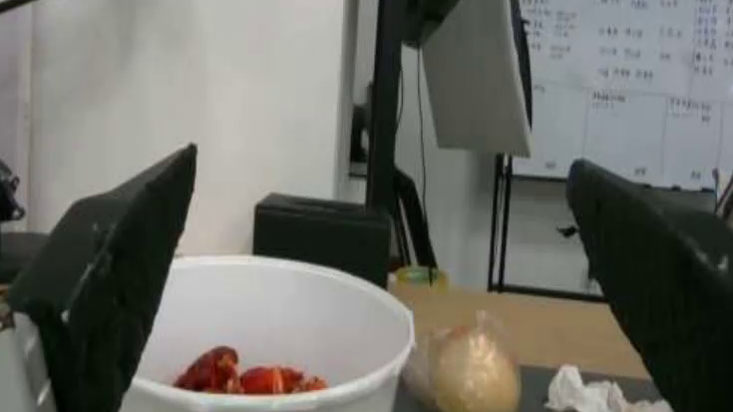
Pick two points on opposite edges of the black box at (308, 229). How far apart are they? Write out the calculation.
Real size ≈ 19.5 cm
Edges: (254, 215), (388, 250)
Apparent size = √((388 - 254)² + (250 - 215)²) = 138 px
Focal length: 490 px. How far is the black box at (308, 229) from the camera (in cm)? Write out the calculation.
Depth = focal length · real size / apparent size = 490 · 19.5 / 138 = 69.2 cm
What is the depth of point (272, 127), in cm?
82.9
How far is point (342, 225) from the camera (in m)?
0.697
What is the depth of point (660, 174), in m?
2.832
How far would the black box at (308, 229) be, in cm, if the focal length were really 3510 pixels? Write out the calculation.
Depth = focal length · real size / apparent size = 3510 · 19.5 / 138 = 496.0 cm
